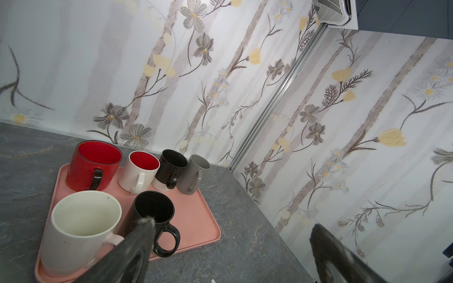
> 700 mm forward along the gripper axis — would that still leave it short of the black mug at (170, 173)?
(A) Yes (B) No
B
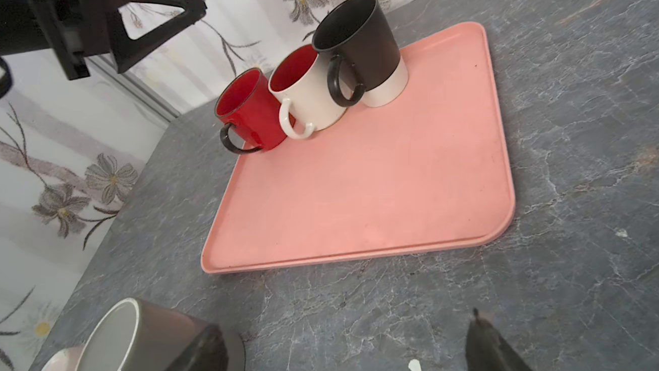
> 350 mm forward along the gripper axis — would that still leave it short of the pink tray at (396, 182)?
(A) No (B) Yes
A
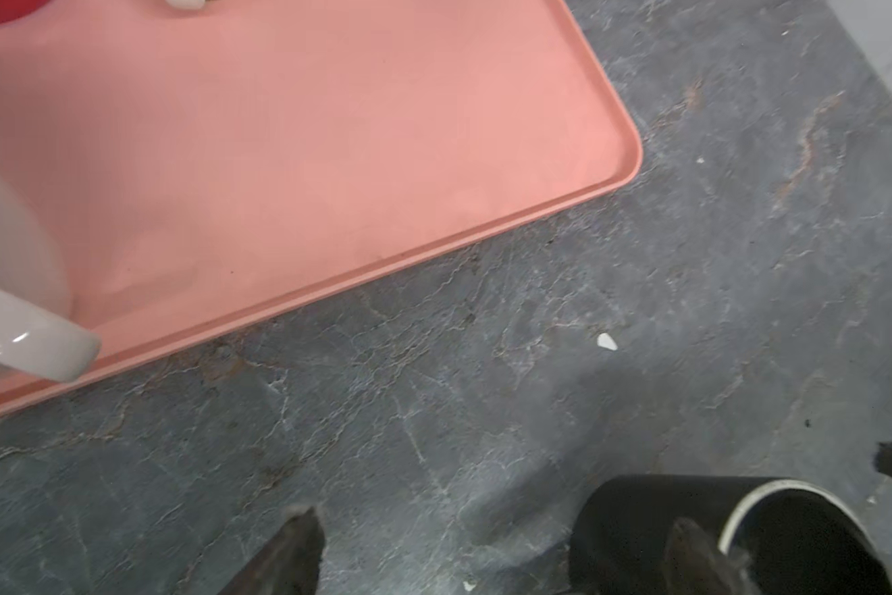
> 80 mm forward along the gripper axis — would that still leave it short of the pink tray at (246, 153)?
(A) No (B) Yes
B
